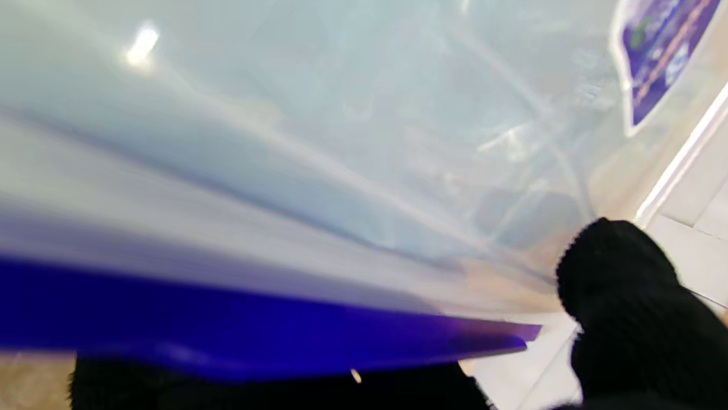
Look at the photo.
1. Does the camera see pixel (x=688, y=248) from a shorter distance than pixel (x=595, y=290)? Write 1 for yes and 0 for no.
0
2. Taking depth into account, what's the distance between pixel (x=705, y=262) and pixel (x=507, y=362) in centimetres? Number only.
17.5
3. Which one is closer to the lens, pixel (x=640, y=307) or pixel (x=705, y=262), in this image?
pixel (x=640, y=307)
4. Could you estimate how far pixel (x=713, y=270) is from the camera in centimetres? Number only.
34.2
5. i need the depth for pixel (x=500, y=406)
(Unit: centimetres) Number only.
36.7
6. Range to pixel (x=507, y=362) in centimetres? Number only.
37.7
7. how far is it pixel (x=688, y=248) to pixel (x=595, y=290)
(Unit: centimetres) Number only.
34.1
